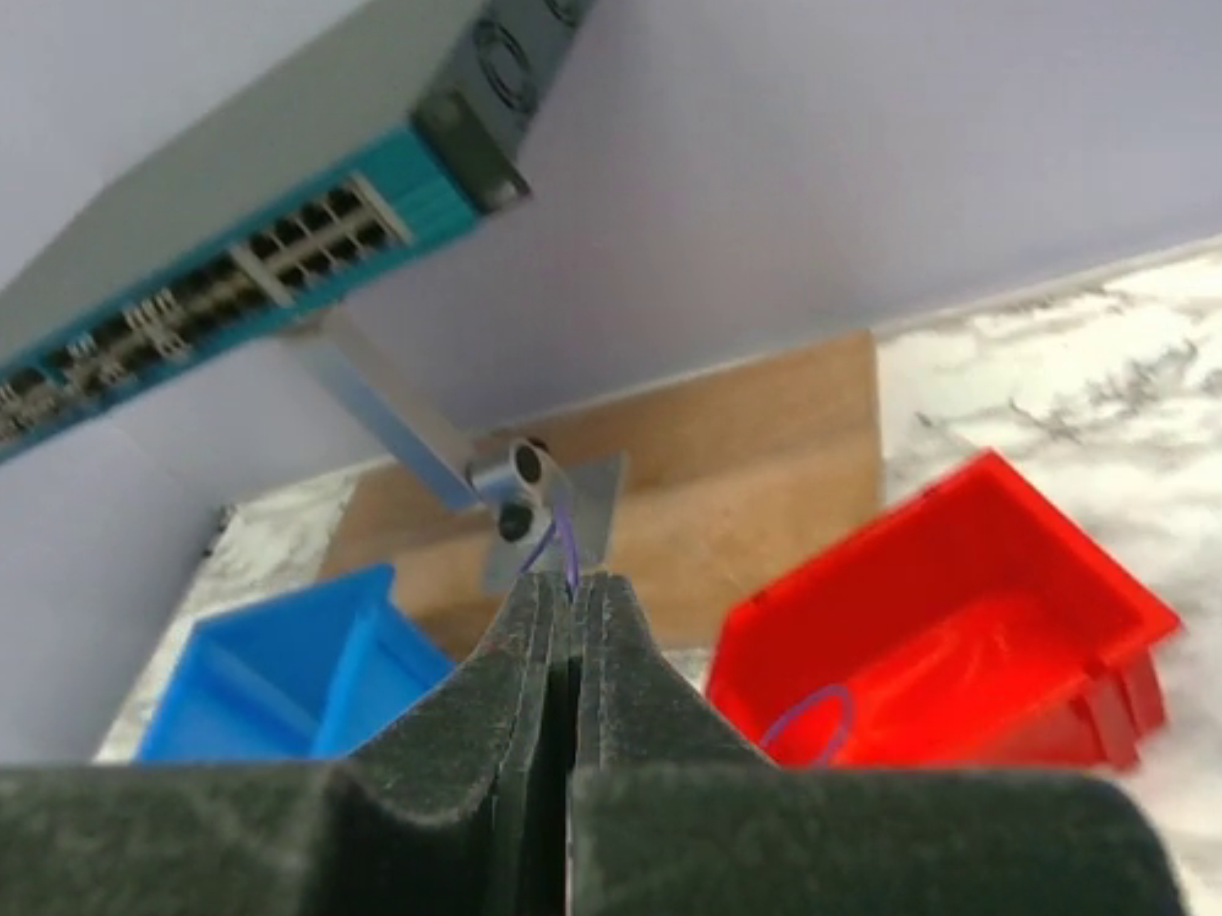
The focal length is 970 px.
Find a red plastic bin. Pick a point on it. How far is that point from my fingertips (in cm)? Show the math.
Where the fingertips would meet: pixel (579, 598), depth: about 14.9 cm
Red plastic bin: pixel (968, 630), depth: about 45.5 cm
Forward = object depth - fingertip depth = 45.5 - 14.9 = 30.6 cm
Right of the fingertips: about 17.2 cm
Down from the fingertips: about 5.6 cm
Total distance = sqrt(forward^2 + right^2 + down^2) = sqrt(30.6^2 + 17.2^2 + 5.6^2) = 35.5 cm
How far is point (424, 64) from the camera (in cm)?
33.2
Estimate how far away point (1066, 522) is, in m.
0.383
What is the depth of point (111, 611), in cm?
84.8
